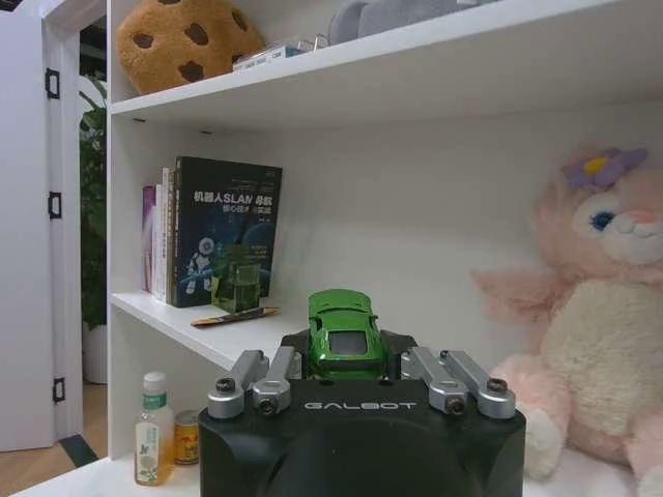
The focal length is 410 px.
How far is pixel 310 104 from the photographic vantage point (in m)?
0.516

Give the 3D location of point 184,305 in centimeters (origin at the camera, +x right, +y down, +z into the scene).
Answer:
(-24.4, 9.4, 70.0)

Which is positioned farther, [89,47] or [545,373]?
[89,47]

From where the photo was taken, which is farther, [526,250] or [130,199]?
[130,199]

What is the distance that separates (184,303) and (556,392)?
1.879 ft

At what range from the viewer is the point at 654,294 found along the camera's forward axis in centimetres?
31.6

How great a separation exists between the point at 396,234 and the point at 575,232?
26.6 cm

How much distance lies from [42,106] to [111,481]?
1.811 m

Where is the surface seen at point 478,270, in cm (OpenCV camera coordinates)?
(19.4, 2.4, 51.8)

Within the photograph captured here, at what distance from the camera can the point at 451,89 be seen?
1.339 ft

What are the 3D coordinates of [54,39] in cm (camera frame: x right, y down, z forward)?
(-125.2, -97.7, 185.1)

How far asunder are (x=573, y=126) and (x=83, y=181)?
8.459 ft

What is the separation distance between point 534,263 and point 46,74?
2223 millimetres

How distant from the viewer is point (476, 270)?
0.520 m

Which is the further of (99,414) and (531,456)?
(99,414)

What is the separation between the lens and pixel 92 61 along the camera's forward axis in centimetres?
269.7

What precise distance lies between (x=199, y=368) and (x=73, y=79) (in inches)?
67.74

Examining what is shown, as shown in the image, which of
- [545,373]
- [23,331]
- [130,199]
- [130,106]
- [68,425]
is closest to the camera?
[545,373]

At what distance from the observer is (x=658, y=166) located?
0.350m

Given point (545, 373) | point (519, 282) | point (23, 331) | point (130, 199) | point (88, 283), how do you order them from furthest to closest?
point (88, 283), point (23, 331), point (130, 199), point (519, 282), point (545, 373)

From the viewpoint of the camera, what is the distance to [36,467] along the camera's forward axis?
72.66 inches

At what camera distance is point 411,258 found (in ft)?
1.917

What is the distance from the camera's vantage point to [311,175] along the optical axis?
714 millimetres
